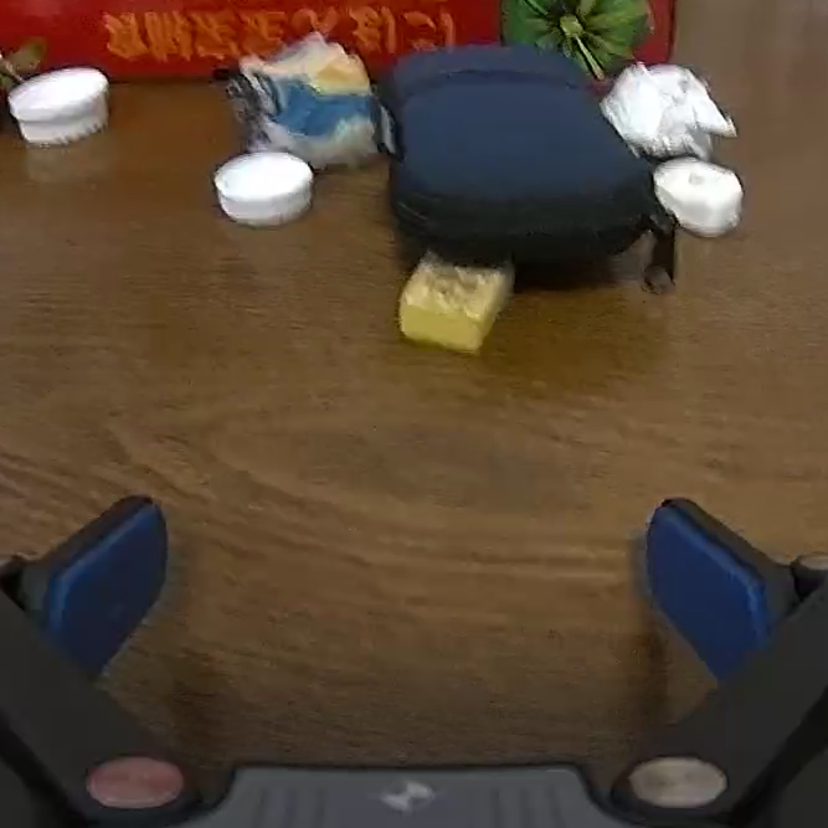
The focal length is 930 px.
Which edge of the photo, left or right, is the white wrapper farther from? left
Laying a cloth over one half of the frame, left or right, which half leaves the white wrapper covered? right
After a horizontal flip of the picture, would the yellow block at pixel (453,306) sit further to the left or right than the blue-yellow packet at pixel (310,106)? left
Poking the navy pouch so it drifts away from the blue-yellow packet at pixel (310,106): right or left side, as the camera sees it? left
